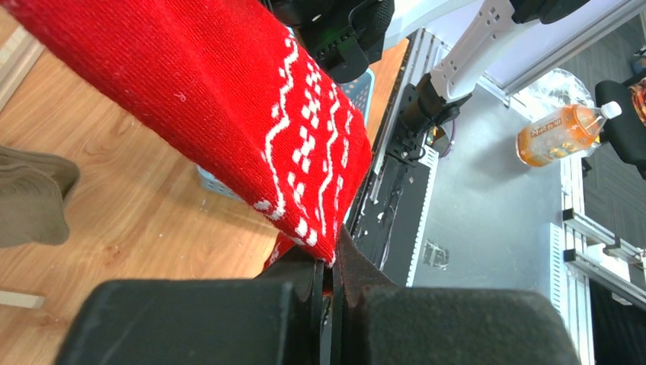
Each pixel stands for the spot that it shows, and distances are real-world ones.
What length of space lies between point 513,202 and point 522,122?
26.1cm

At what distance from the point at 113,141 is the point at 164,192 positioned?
0.097 m

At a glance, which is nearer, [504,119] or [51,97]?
[51,97]

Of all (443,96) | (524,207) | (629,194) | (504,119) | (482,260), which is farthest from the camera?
(629,194)

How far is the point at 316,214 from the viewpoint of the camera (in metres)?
0.095

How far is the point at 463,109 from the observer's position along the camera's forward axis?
78.4 cm

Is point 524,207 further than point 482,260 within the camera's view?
Yes

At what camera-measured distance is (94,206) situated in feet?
1.343

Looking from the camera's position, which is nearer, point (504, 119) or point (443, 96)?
point (443, 96)

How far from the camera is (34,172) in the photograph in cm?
39.0

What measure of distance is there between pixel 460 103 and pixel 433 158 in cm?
14.6

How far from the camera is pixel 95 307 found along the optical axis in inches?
1.28

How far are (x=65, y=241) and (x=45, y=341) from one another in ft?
0.352

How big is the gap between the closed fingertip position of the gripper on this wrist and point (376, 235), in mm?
428

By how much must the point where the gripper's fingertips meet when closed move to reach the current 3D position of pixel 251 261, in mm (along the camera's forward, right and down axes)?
(316, -108, 88)

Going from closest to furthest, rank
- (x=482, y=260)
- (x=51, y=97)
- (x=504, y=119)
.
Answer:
(x=51, y=97) < (x=482, y=260) < (x=504, y=119)

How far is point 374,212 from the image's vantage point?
1.900 feet

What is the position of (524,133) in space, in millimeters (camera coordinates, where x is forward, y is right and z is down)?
(797, 478, -129)

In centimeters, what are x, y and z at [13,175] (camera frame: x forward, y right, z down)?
(38.1, -37.0, -1.3)

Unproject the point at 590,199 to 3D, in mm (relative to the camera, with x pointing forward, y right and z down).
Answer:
(2362, 1905, 99)

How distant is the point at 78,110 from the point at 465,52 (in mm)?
542

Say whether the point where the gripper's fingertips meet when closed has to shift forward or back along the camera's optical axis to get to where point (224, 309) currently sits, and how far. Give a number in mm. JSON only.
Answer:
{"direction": "back", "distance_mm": 117}

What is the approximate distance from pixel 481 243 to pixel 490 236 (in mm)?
36

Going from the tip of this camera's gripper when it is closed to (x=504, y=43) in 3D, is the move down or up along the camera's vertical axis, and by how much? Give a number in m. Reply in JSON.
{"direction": "up", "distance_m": 0.203}

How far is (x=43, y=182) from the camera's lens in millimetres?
392

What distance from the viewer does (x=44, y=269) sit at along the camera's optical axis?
36.9 cm

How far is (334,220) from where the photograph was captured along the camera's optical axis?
0.106 m
